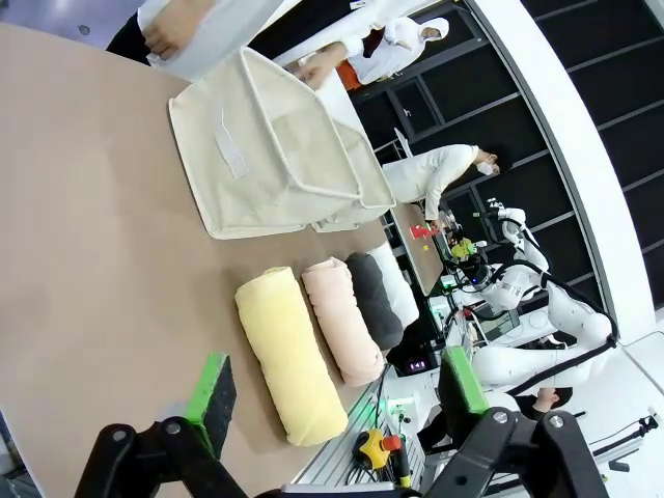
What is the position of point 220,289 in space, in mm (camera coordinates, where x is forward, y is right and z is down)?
(437, -133, 42)

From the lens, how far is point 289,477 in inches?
15.67

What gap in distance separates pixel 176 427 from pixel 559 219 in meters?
5.073

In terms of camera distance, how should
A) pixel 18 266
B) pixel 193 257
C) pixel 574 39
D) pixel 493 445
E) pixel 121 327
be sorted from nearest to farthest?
pixel 493 445 < pixel 18 266 < pixel 121 327 < pixel 193 257 < pixel 574 39

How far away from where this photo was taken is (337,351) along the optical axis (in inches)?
23.50

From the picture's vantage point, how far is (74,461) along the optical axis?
0.199 m

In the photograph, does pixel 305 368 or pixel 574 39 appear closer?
pixel 305 368

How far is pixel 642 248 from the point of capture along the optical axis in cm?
348.3

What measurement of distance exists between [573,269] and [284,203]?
16.111 feet

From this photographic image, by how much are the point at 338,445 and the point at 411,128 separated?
14.909 ft

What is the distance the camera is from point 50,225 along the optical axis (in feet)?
0.843

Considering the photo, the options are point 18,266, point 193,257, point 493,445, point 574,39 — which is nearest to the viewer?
point 493,445

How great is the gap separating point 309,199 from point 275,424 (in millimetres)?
290

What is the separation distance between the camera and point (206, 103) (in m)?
0.444

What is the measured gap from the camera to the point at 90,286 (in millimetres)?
279

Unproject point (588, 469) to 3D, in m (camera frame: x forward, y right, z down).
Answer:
(0.070, 0.067, 0.056)

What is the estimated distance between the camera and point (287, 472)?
402 millimetres

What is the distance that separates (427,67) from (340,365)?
4.751 meters

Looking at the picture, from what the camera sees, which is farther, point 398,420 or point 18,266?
point 398,420

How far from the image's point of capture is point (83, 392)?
234 millimetres

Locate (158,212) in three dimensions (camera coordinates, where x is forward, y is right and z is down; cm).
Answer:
(38.7, -19.3, -4.8)

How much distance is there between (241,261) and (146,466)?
0.415 m
